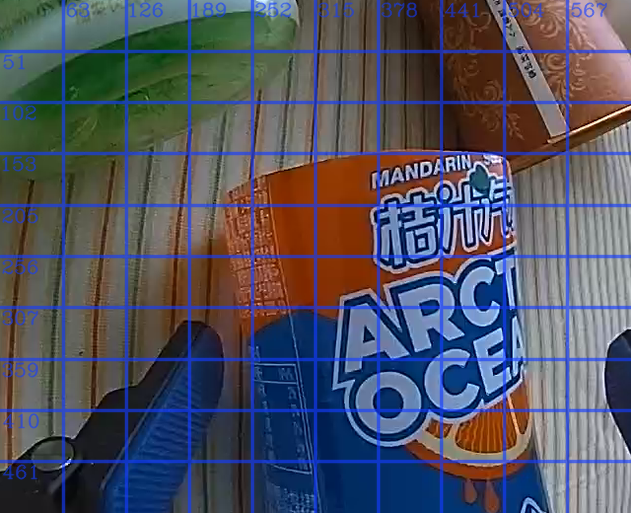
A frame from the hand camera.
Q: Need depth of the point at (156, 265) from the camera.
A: 14.0 centimetres
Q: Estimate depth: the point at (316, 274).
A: 10.8 centimetres
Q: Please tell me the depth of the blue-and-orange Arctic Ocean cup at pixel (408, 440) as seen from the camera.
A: 10.4 centimetres
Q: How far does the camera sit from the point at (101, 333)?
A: 12.9 centimetres
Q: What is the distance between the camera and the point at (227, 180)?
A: 15.5 centimetres
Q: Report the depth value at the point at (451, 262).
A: 10.7 centimetres
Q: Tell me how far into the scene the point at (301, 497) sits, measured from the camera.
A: 11.2 centimetres
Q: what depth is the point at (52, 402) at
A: 12.0 centimetres
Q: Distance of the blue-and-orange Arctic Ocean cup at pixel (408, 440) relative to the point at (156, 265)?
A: 7.1 centimetres
